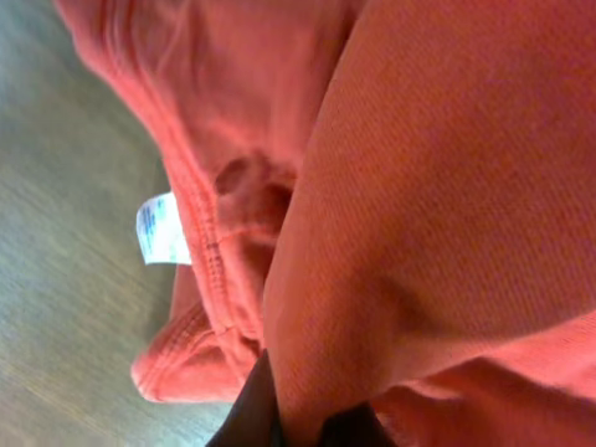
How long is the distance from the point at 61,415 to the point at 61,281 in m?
0.09

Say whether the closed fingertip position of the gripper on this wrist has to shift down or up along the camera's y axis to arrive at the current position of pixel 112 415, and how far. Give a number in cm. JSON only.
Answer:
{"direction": "down", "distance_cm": 7.0}

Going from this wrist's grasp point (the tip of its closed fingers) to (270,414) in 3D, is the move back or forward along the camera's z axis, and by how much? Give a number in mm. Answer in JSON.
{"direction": "back", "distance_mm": 29}

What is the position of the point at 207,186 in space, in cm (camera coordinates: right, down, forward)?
(-3.5, -1.4, 15.6)

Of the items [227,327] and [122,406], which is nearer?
[227,327]

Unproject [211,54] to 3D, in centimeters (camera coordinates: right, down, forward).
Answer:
(-3.0, -5.9, 13.9)

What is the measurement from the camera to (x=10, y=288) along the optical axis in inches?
7.75

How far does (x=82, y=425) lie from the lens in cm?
22.4

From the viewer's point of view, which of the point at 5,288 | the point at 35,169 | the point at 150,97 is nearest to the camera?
the point at 150,97

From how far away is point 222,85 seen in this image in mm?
142

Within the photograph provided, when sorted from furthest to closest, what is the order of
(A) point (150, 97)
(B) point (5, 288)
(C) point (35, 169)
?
(B) point (5, 288), (C) point (35, 169), (A) point (150, 97)

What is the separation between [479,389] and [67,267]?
7.73 inches

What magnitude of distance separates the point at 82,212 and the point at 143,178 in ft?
0.12

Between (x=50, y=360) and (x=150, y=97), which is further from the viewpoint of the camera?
(x=50, y=360)

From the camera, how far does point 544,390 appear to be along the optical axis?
17.9 cm

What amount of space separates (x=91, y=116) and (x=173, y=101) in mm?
41

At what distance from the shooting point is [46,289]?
0.637 ft

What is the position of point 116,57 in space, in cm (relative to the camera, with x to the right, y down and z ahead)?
(-6.6, -6.0, 14.4)

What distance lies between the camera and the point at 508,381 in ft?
0.58

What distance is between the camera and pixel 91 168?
169 mm

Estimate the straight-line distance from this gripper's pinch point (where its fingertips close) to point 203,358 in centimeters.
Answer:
10.9

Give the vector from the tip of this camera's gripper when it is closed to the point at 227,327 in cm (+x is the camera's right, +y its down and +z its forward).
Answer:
(-3.0, 1.0, 7.8)

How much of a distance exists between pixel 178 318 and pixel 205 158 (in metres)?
0.08

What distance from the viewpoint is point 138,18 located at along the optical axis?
0.14 metres

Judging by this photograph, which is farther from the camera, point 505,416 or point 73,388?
point 73,388

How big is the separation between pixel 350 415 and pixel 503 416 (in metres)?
0.15

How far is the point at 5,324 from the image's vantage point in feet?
0.67
